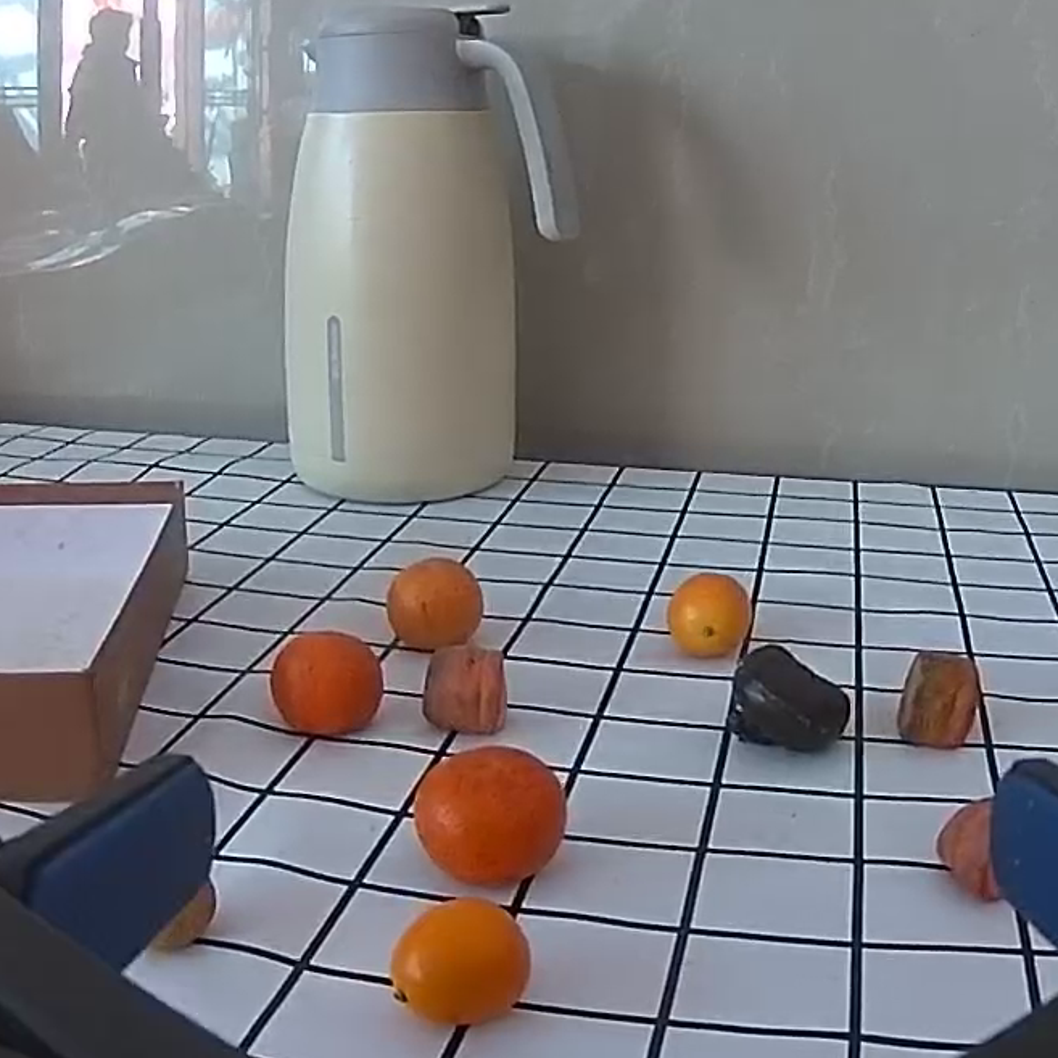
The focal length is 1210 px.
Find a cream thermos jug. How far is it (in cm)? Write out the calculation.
Location: (398, 214)
Edge pixels: (421, 499), (440, 10)
Size in pixels = sqrt((440 - 421)^2 + (499 - 10)^2) = 489 px
Physical size: about 27.0 cm
Depth = focal length * physical size / size in pixels = 1210 * 27.0 / 489 = 66.8 cm
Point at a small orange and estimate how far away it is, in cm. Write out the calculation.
Location: (327, 686)
Edge pixels: (269, 682), (382, 682)
Size in pixels = 382 - 269 = 113 px
Physical size: about 4.0 cm
Depth = focal length * physical size / size in pixels = 1210 * 4.0 / 113 = 42.8 cm
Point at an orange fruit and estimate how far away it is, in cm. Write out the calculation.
Location: (488, 810)
Edge pixels: (414, 814), (566, 814)
Size in pixels = 566 - 414 = 152 px
Physical size: about 4.2 cm
Depth = focal length * physical size / size in pixels = 1210 * 4.2 / 152 = 33.4 cm
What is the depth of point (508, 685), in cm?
46.1
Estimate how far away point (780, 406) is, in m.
0.755
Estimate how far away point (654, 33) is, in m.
0.708
